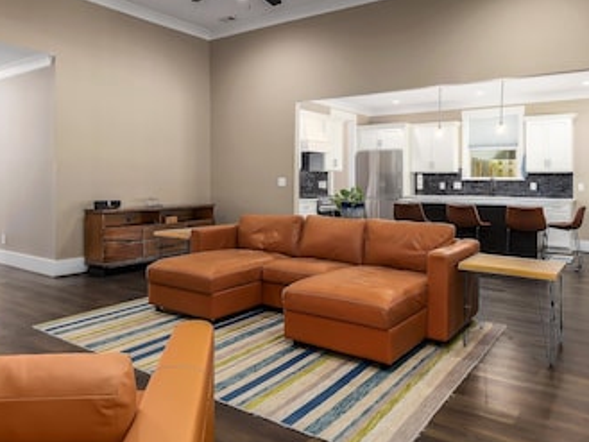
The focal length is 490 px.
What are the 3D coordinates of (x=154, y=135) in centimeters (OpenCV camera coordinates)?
(-202, -125, 683)

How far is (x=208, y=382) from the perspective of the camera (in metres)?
1.56

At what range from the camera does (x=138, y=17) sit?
640cm

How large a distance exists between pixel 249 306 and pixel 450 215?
145 inches

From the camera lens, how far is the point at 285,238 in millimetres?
4878

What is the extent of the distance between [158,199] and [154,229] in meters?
0.66

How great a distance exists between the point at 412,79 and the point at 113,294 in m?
4.15

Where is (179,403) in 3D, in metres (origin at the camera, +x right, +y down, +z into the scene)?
(-0.30, 0.46, 1.26)

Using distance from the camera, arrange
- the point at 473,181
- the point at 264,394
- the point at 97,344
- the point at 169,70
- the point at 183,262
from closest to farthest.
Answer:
the point at 264,394 → the point at 97,344 → the point at 183,262 → the point at 169,70 → the point at 473,181

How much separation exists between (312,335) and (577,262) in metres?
5.31

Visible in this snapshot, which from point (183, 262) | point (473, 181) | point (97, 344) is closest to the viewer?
point (97, 344)

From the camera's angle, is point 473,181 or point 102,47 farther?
point 473,181

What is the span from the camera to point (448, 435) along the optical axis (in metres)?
2.49

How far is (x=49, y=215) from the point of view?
5.83 m

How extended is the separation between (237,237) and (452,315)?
2.38 m

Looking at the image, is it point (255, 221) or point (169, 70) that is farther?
point (169, 70)

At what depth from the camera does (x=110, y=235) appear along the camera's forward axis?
5.92 m

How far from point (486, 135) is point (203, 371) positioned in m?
8.84

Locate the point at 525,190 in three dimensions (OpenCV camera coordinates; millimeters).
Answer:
(4142, -593, 9142)

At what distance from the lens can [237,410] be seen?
269cm

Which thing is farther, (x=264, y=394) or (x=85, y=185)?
(x=85, y=185)

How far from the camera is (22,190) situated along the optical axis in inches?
247

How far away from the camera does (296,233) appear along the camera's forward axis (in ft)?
15.8
